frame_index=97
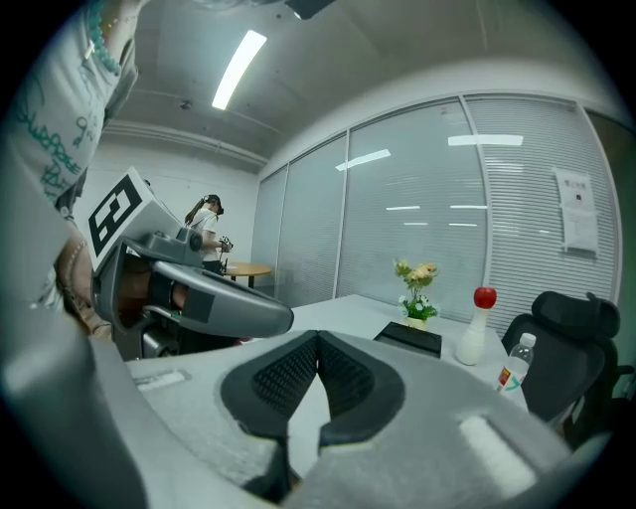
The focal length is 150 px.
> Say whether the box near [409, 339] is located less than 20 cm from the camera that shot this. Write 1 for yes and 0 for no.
0
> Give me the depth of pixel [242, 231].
~291 cm
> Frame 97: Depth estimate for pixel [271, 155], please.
~267 cm
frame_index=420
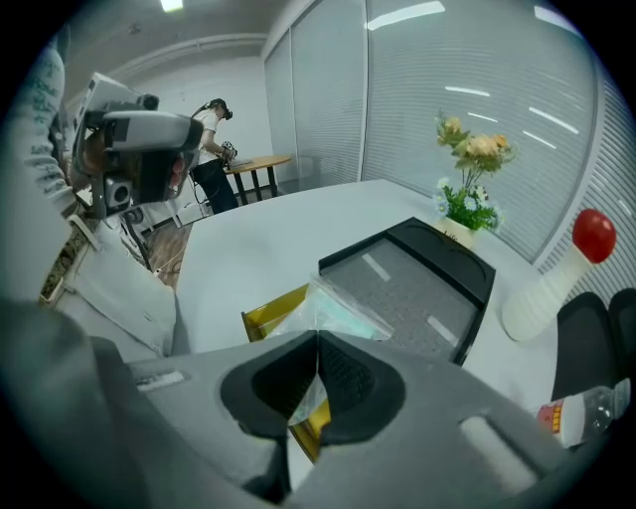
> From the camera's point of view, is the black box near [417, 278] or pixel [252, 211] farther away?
pixel [252, 211]
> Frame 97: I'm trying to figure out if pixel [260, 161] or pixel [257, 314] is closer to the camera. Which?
pixel [257, 314]
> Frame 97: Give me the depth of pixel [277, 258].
~221 cm
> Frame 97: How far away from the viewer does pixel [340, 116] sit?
~144 cm
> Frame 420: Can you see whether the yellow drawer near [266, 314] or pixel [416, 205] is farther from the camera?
pixel [416, 205]
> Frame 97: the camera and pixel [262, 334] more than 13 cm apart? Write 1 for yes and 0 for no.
0
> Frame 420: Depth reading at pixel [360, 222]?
~44 cm
